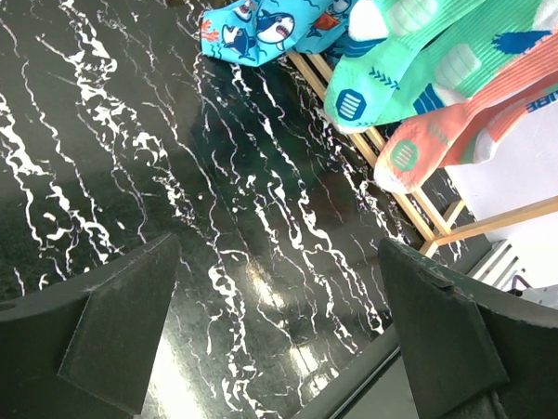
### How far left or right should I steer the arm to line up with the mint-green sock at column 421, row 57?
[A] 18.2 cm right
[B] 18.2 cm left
[A] 18.2 cm right

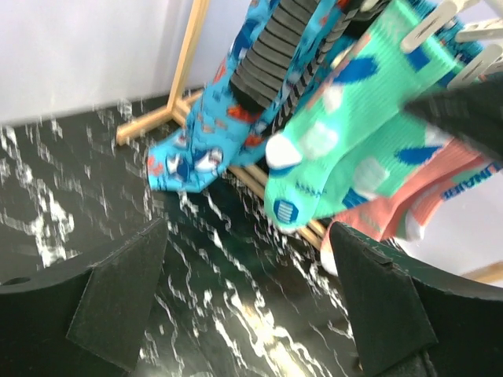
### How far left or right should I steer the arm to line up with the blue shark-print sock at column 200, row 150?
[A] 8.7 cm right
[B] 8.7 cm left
[B] 8.7 cm left

